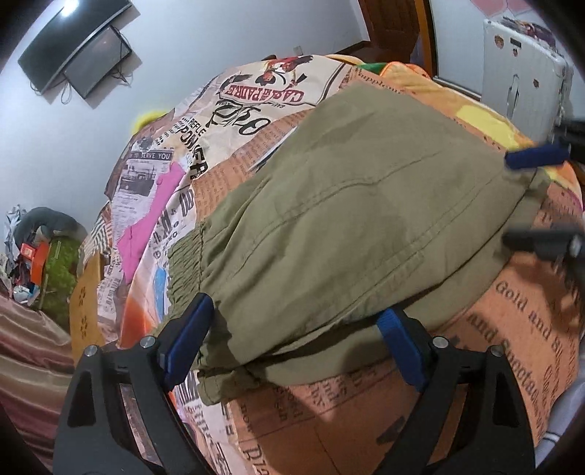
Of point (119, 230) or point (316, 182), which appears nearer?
point (316, 182)

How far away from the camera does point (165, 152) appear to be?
0.521m

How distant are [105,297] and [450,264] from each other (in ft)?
1.691

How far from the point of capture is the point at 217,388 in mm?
117

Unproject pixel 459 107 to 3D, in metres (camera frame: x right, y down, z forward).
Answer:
(0.277, -0.214, 0.252)

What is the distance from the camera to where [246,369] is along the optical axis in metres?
0.117

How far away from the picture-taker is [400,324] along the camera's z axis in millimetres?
84

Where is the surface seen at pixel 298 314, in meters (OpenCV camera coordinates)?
(0.002, 0.036, 0.099)

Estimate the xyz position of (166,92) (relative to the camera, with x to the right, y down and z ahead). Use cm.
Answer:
(-80.8, -90.9, 105.2)

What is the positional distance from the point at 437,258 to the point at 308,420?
0.371ft

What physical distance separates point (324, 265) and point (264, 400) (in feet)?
0.320

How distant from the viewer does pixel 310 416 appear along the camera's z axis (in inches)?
3.74

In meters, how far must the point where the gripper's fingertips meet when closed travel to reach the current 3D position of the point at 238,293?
0.034

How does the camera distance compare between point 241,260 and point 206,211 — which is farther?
point 206,211

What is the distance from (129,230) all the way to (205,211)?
30.5cm

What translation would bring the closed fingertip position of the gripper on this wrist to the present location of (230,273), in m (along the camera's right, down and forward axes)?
(-0.039, -0.011, 0.003)

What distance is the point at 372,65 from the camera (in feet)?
1.152

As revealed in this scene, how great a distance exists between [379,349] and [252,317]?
0.067 meters

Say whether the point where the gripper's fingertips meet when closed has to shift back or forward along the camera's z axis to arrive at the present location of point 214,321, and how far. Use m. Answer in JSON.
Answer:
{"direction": "back", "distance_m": 0.021}

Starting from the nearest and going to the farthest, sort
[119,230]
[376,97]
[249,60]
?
[376,97] < [119,230] < [249,60]

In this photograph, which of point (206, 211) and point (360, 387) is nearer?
point (360, 387)

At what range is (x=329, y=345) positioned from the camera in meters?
0.110

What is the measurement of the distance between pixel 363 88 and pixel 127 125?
144.1 centimetres

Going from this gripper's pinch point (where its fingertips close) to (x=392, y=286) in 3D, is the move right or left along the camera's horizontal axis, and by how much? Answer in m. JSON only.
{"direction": "right", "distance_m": 0.048}

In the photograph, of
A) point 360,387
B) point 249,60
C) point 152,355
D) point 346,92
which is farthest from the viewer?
point 249,60

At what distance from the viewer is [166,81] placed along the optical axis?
0.998m

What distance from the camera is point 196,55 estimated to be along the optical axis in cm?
99.6
